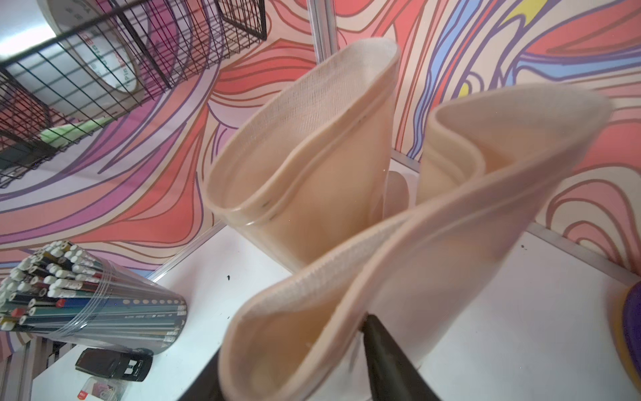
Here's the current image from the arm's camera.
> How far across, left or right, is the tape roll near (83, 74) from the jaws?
I'd say 19.4 centimeters left.
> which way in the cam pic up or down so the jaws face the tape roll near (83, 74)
Camera frame says up.
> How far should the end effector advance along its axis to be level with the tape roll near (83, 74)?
15.0 centimeters or so.
